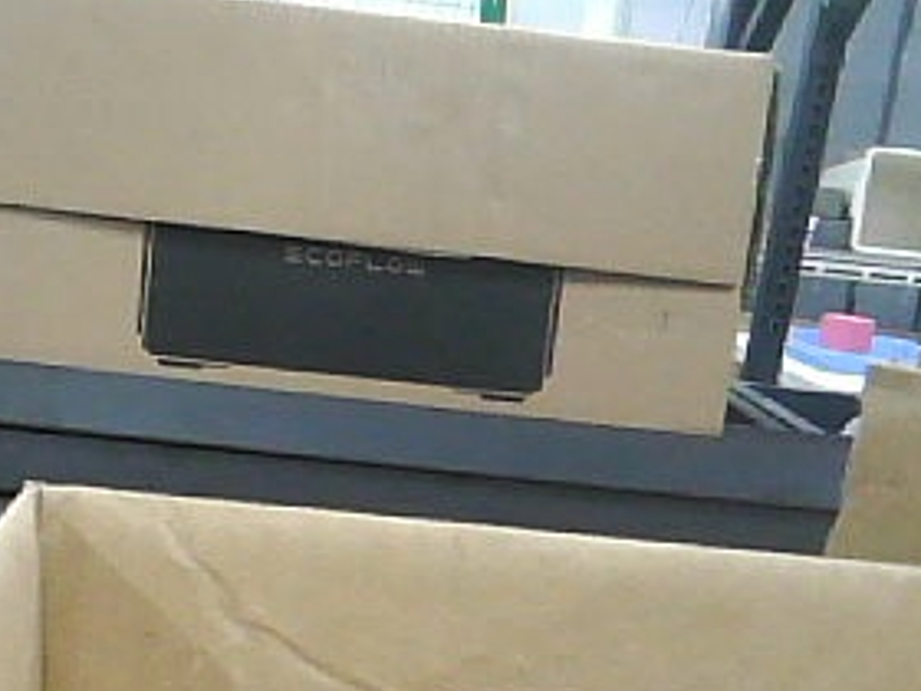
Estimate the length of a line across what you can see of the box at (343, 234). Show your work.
Actual size ~ 22.2 cm
Endpoints: (326, 390), (368, 14)
Apparent size = sqrt((368 - 326)**2 + (390 - 14)**2) = 378 px
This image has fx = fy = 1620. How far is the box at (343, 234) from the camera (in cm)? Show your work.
Distance = focal length * actual size / apparent size = 1620 * 22.2 / 378 = 95.1 cm
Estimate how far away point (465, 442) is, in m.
0.97
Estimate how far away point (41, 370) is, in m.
0.95
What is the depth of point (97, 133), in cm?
95.3
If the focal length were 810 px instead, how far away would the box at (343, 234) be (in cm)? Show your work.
Distance = focal length * actual size / apparent size = 810 * 22.2 / 378 = 47.6 cm
